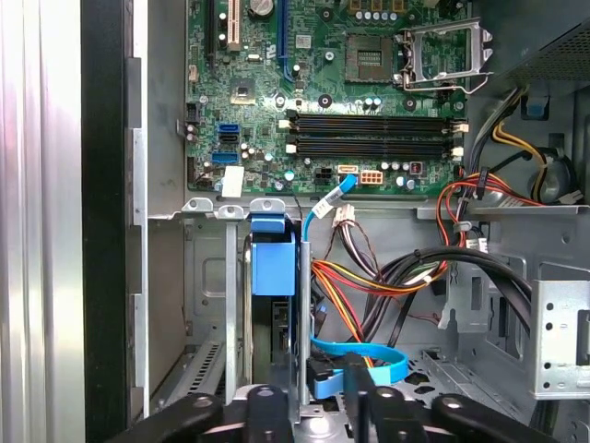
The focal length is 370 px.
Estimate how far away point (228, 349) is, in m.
0.184
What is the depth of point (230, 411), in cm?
10.6
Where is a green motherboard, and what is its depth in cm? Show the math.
Position in the image: (291, 77)
Edges: (186, 98), (464, 98)
Apparent span = 464 - 186 = 278 px
True span ≈ 24.3 cm
Depth = focal length · true span / apparent span = 370 · 24.3 / 278 = 32.3 cm
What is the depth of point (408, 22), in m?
0.317
